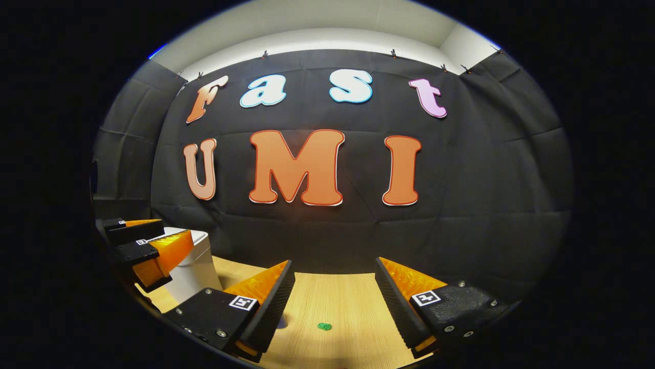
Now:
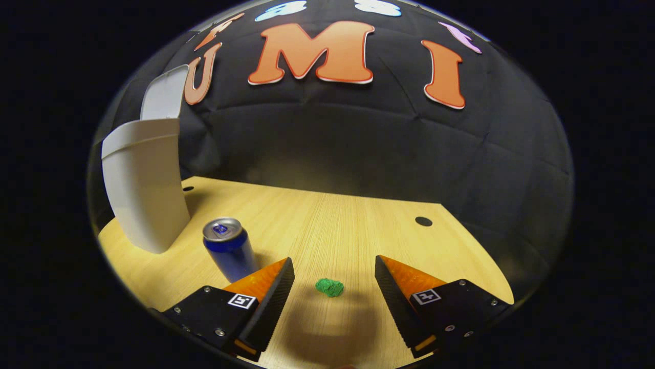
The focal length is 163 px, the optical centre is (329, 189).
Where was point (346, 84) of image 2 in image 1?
[323, 206]
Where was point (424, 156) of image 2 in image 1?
[385, 245]
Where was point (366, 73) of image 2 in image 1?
[337, 196]
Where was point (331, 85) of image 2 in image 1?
[313, 207]
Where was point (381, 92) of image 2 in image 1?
[349, 208]
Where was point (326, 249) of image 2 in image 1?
[321, 314]
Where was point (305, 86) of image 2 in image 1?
[294, 207]
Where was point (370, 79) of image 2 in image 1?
[340, 201]
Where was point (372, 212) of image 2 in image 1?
[350, 287]
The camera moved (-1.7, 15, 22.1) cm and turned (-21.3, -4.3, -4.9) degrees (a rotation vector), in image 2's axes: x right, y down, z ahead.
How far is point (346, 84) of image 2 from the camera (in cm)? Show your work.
Match in image 1: (323, 206)
Lens distortion: too large to triangulate
Estimated depth ~ 32.3 cm
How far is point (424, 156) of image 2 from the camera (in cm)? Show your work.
Match in image 1: (385, 245)
Lens distortion: too large to triangulate
Estimated depth ~ 39.5 cm
